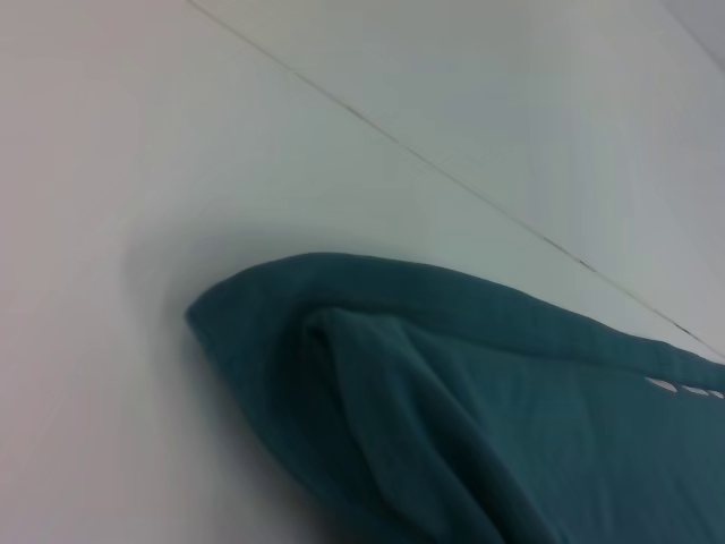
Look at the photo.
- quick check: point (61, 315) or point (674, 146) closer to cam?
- Going with point (61, 315).
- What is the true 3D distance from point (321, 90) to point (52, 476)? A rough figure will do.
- Just about 8 inches.
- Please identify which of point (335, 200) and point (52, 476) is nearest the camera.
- Point (52, 476) sits closer.
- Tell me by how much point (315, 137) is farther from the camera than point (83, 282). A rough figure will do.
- Point (315, 137) sits 4 inches further back.
